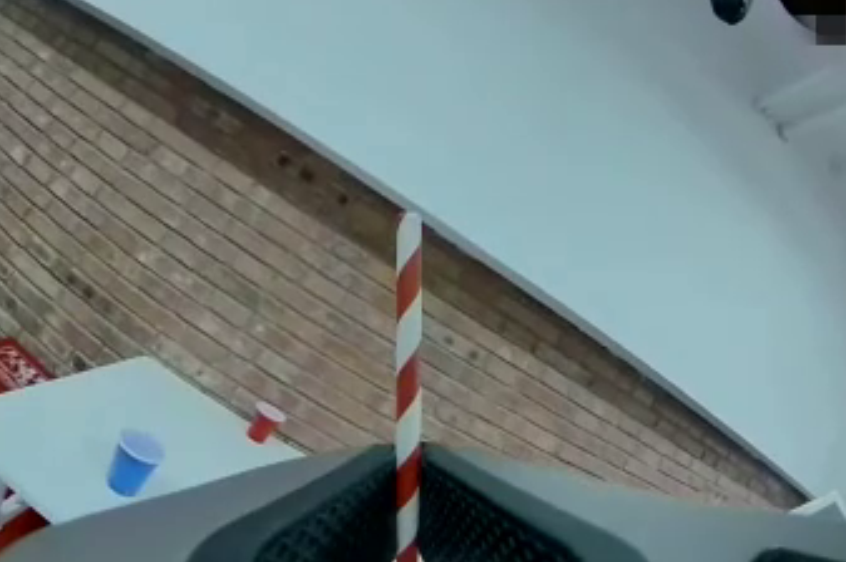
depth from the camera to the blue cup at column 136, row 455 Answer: 40.9 cm
